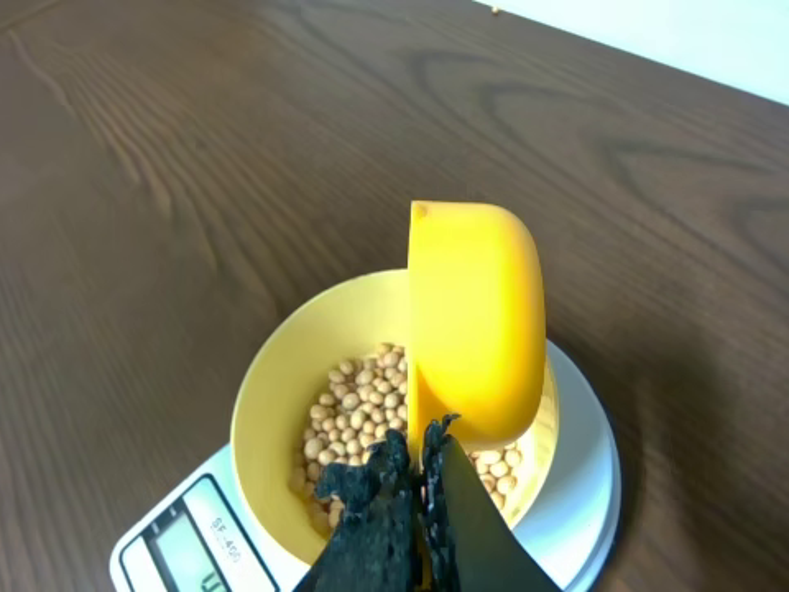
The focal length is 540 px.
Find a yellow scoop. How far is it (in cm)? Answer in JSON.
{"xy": [477, 295], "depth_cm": 11.0}
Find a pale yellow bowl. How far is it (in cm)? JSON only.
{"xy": [352, 318], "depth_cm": 23.7}
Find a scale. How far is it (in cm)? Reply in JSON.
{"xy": [196, 548], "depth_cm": 23.8}
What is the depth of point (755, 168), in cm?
33.2
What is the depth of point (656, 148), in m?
0.357
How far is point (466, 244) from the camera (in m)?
0.115
